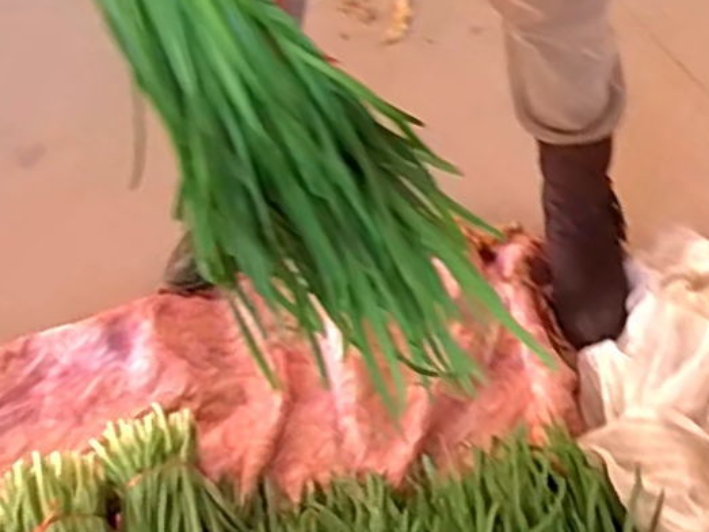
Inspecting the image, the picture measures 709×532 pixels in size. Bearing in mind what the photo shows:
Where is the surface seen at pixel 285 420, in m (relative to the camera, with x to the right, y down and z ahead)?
(-0.077, 0.178, 1.037)

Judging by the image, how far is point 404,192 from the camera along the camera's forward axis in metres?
0.622

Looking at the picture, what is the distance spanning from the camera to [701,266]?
106.5 centimetres

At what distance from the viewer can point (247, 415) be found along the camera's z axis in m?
1.053

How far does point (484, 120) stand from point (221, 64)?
895 mm

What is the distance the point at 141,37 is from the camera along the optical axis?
20.82 inches

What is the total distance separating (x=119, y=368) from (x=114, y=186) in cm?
41.4

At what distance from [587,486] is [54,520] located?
0.527 metres

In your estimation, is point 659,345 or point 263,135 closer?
point 263,135

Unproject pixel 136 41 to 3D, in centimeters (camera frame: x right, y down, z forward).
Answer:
(-12.8, -13.4, 53.6)

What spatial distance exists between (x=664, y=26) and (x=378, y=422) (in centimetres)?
88.9

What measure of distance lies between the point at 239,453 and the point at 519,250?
17.30 inches

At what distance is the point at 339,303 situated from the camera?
622mm

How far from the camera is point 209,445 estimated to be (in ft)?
3.393

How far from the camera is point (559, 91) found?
97.6cm

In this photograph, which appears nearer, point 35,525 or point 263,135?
point 263,135

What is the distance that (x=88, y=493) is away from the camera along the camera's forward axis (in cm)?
95.8

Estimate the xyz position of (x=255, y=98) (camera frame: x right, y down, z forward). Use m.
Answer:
(-0.058, -0.100, 0.531)

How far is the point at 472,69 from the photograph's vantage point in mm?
1471

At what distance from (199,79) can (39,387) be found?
2.331 ft
